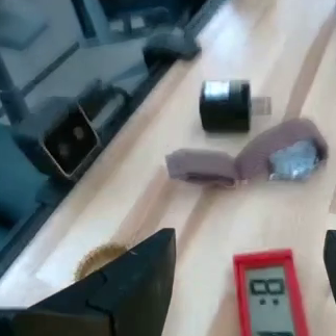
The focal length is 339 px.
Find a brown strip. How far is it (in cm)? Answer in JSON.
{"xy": [244, 161], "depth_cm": 24.0}
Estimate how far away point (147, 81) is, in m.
0.33
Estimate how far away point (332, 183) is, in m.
0.23
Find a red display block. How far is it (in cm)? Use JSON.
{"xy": [265, 307], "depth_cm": 17.7}
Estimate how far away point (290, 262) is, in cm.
19.1
